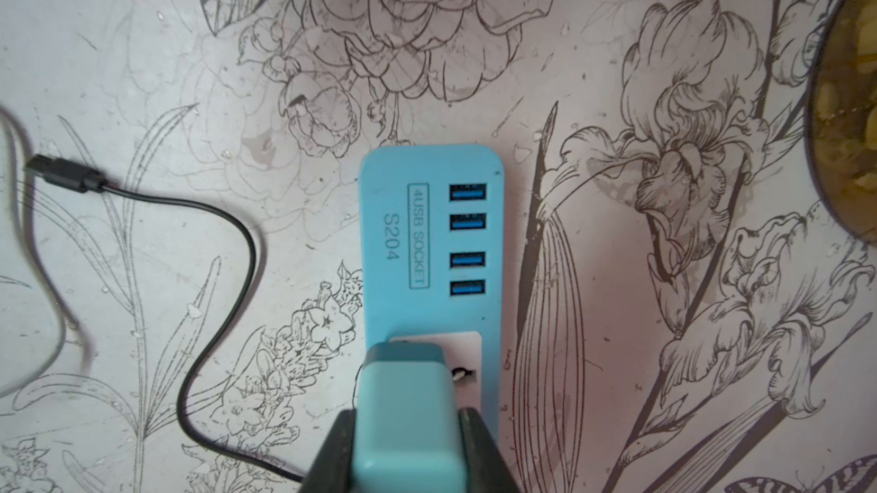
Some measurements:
Input: how much further does the gripper need to advance to be level with the blue power strip at (429, 246)
Give it in centimeters.
Output: roughly 4.1 cm
Input: What translation, sideways and vertical only, points the jaws at the blue power strip at (429, 246) (centimeters)?
Output: right 0.7 cm, up 3.0 cm
Input: Move the jaws to point at the teal charger adapter at (403, 400): how far each way (centimeters)?
Output: left 0.1 cm, up 1.4 cm
Input: How far off is the teal charger adapter at (403, 400) from whoever took this picture (centimeters)?
Output: roughly 8.7 cm
